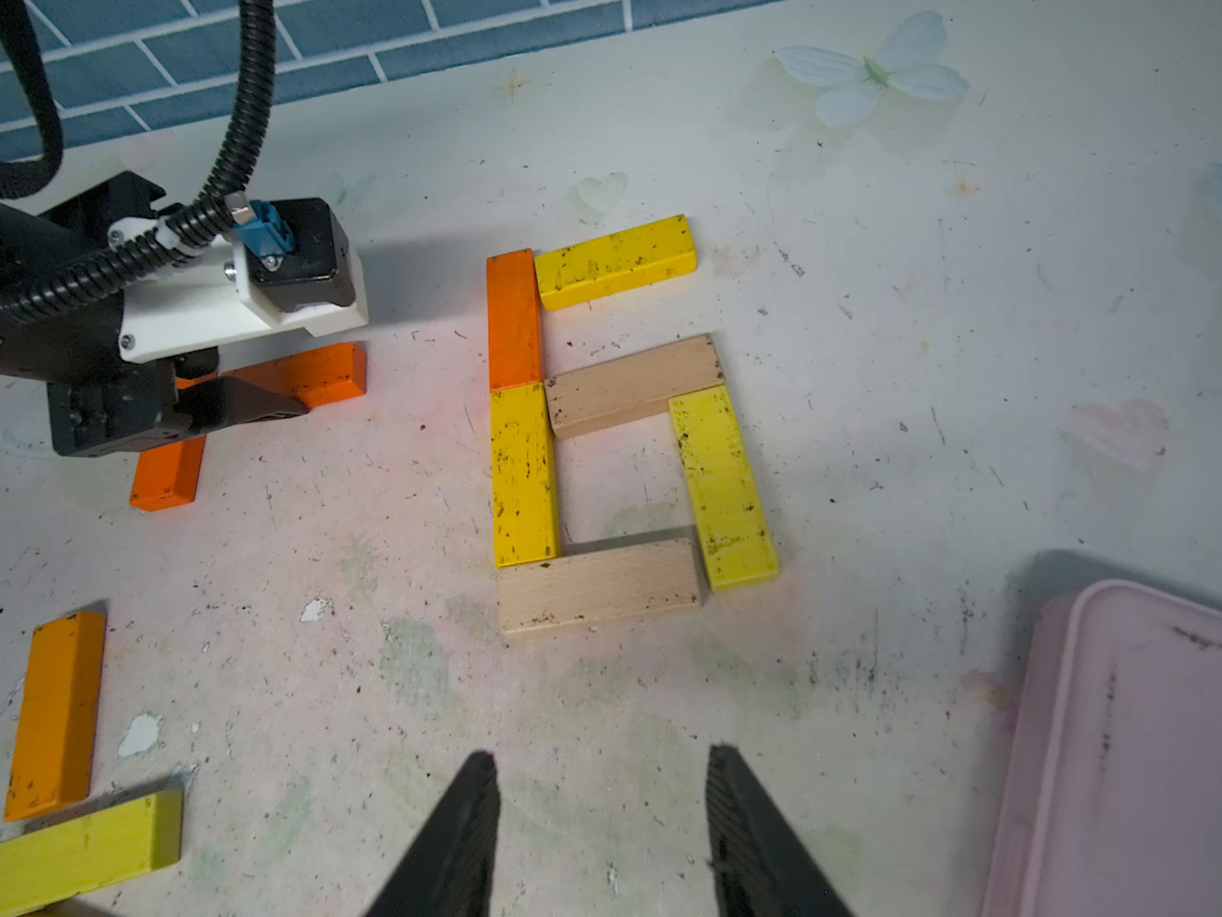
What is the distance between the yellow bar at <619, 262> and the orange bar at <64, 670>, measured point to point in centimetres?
35.4cm
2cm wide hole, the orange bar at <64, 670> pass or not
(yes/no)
no
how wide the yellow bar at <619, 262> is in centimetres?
3.2cm
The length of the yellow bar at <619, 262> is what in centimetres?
9.0cm
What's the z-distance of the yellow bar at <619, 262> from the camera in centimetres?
29.4cm
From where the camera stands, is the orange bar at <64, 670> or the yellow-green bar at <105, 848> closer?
the yellow-green bar
